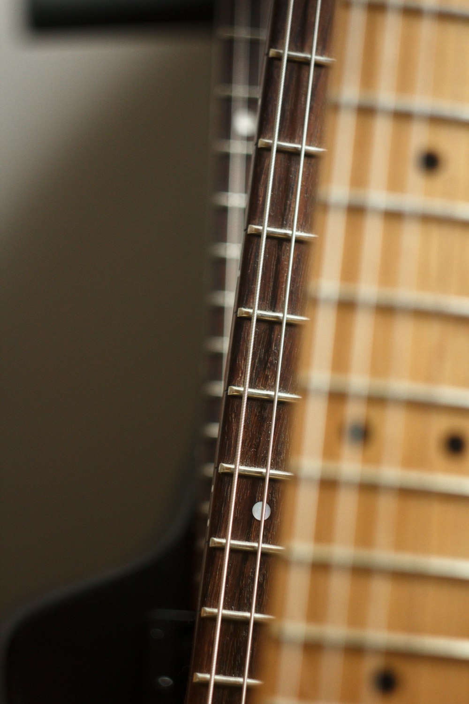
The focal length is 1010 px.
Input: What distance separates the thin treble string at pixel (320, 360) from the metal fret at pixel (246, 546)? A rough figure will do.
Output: Approx. 53 mm.
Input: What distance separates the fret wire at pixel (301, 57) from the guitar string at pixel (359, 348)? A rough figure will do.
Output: Approx. 78 mm.
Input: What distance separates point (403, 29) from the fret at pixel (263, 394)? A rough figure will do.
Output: Approx. 99 mm.
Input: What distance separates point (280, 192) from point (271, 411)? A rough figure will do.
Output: Approx. 57 mm.
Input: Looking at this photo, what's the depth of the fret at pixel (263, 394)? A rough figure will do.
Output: Approx. 260 mm.
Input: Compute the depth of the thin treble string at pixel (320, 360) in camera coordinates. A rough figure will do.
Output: Approx. 249 mm.
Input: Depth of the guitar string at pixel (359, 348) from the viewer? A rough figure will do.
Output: Approx. 250 mm.
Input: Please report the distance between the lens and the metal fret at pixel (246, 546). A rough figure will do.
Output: Approx. 262 mm.
